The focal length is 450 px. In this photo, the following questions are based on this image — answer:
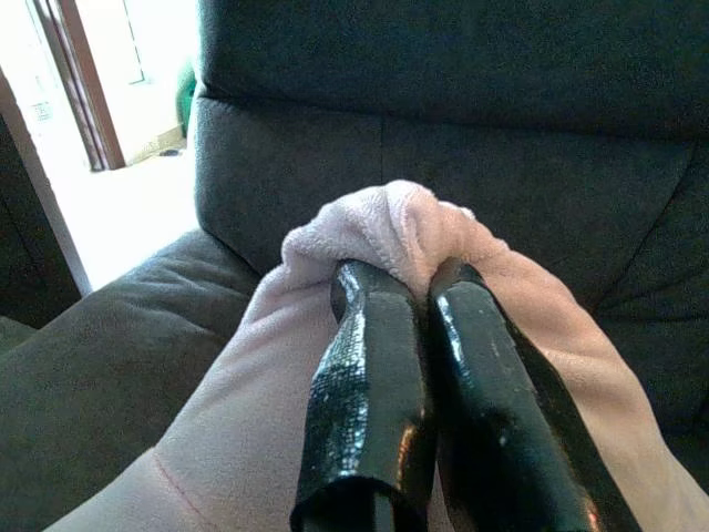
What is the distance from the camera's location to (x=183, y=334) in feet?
1.50

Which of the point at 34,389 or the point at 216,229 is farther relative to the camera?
the point at 216,229

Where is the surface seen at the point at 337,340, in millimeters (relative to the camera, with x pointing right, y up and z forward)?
(-3, -13, 67)

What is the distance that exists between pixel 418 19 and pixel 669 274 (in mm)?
354

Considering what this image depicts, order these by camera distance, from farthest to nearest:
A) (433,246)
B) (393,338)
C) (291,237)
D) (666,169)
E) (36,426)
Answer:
(666,169), (36,426), (291,237), (433,246), (393,338)

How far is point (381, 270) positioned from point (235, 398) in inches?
2.09

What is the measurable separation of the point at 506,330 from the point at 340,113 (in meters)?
0.47

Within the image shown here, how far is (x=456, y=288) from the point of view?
7.6 centimetres

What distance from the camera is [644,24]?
38.5 centimetres

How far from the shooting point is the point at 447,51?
43.1cm

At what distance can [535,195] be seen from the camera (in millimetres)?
453

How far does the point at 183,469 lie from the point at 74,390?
34.5cm

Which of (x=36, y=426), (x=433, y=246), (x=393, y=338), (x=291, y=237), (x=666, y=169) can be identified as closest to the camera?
(x=393, y=338)

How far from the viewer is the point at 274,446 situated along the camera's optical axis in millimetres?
99

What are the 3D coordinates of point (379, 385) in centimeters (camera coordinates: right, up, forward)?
(0.3, -1.6, 5.7)

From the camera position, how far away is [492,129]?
1.518ft

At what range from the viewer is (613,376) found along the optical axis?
4.40 inches

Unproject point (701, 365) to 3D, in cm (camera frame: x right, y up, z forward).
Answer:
(36.1, -11.3, 46.1)

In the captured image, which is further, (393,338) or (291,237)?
(291,237)

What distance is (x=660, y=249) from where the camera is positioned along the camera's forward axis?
17.38 inches

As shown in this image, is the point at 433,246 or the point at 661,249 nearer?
the point at 433,246

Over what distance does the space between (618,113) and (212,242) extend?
1.574ft

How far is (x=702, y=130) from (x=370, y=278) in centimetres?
48.0
